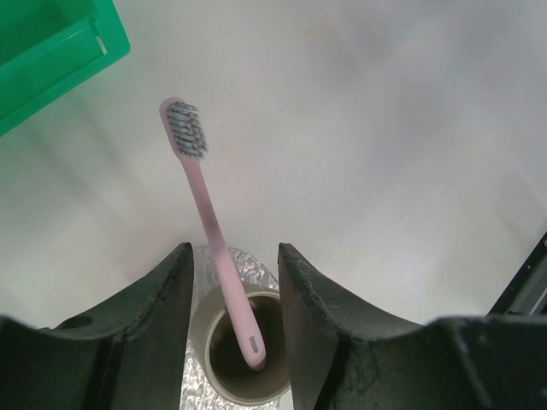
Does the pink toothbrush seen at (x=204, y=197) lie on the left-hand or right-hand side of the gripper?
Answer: Left
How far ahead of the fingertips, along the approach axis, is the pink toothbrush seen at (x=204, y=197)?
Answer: Around 1.8 cm
